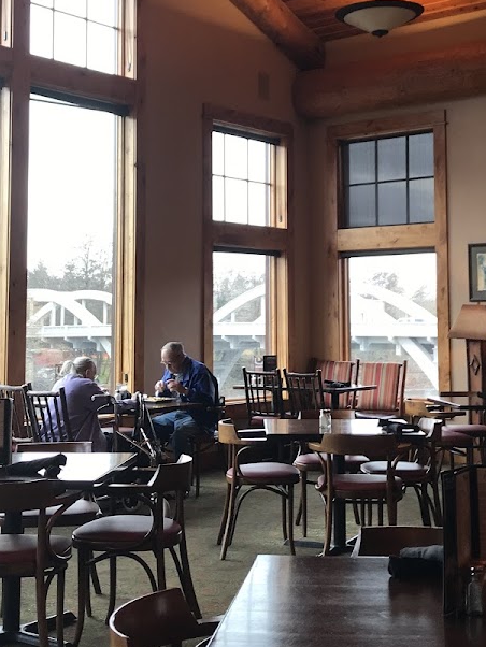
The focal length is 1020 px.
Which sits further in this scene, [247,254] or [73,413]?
[247,254]

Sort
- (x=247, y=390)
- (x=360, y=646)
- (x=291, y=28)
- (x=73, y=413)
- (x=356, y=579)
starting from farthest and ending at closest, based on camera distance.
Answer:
(x=291, y=28) → (x=247, y=390) → (x=73, y=413) → (x=356, y=579) → (x=360, y=646)

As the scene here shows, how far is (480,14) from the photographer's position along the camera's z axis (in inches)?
363

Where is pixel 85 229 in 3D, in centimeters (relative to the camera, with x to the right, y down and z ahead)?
(-128, -77, 827)

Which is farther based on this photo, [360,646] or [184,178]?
[184,178]

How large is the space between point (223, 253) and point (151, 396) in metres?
1.86

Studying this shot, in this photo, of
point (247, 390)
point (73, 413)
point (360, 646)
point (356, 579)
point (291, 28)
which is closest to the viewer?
point (360, 646)

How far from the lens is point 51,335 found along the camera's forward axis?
8038 millimetres

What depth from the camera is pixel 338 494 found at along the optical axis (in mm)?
5304

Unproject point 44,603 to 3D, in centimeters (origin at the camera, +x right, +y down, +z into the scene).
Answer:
(-72, 100, 381)

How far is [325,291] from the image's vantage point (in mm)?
10377

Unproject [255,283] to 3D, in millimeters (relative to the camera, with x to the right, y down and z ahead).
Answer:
(122, -401, 10035)

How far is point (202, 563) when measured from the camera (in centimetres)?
556

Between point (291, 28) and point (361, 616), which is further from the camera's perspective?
point (291, 28)

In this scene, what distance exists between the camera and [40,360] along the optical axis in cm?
795

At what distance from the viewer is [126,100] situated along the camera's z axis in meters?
8.44

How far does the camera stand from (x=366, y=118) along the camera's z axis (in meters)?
10.0

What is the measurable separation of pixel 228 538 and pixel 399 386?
12.4ft

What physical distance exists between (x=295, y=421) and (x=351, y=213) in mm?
4949

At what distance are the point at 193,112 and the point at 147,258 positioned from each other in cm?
145

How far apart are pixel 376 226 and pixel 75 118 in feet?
11.0

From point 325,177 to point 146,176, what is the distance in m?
2.36

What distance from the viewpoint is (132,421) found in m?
8.19
